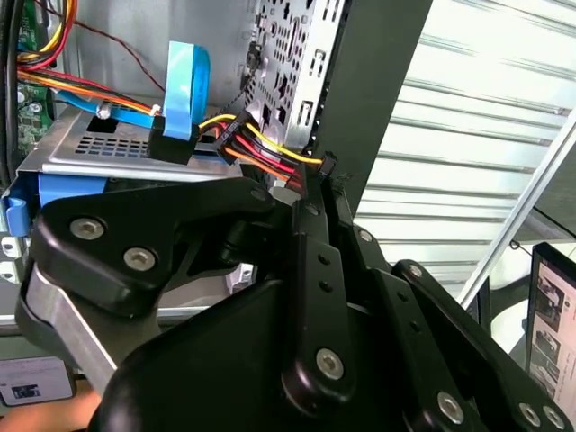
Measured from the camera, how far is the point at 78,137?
0.20 m

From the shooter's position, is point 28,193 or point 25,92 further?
point 25,92

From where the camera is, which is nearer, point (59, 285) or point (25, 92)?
point (59, 285)

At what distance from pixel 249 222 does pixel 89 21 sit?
0.812 feet

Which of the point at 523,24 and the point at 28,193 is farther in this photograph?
the point at 523,24

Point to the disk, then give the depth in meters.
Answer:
(99, 152), 0.191 meters

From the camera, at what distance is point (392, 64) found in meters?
0.16

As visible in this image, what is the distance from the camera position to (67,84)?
212 millimetres

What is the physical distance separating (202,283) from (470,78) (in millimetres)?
332

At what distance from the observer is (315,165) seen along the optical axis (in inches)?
6.29

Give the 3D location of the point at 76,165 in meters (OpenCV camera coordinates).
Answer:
(-0.103, -0.024, 0.173)

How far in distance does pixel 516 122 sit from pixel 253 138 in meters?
0.39

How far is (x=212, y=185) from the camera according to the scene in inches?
4.26

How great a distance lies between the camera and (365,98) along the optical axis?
162mm

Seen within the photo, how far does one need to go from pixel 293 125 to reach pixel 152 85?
7.22 inches

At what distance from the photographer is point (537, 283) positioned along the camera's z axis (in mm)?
659

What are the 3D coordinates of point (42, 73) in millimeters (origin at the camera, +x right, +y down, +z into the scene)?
(-145, -83, 208)

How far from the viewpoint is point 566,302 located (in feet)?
2.03
